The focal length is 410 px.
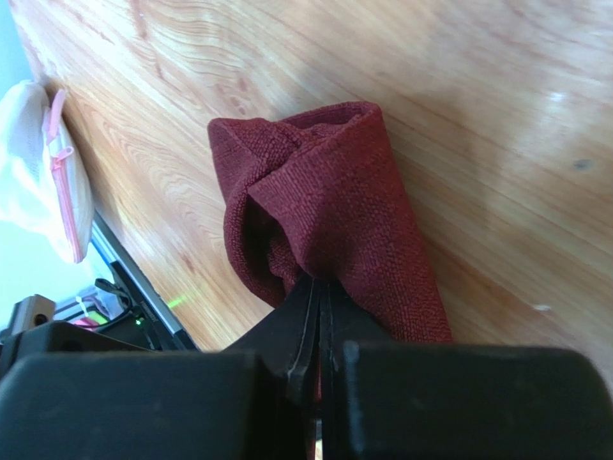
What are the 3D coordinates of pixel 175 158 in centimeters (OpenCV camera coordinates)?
(-7.8, -4.3, 24.8)

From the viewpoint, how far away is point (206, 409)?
32 mm

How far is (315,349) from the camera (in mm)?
80

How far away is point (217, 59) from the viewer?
0.556 feet

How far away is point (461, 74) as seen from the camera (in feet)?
0.31

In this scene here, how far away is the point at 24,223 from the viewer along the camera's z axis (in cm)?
43.9

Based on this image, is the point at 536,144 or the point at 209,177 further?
the point at 209,177

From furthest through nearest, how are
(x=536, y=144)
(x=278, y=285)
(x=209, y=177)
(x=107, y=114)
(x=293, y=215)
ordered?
1. (x=107, y=114)
2. (x=209, y=177)
3. (x=278, y=285)
4. (x=293, y=215)
5. (x=536, y=144)

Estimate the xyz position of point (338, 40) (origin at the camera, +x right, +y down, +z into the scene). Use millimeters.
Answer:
(9, -54, 117)

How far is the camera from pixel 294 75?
0.14 m

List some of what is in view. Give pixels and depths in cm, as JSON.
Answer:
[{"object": "napkin", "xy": [338, 191], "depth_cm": 10.2}, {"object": "pink zip", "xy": [64, 196], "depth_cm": 39.3}]

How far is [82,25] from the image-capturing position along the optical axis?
0.28m

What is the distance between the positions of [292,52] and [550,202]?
9.0 cm

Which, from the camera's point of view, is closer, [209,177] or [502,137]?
[502,137]

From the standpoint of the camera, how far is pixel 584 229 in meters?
0.09

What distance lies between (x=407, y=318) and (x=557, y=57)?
0.07 meters

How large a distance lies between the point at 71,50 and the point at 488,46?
1.105 ft

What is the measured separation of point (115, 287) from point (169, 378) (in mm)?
531
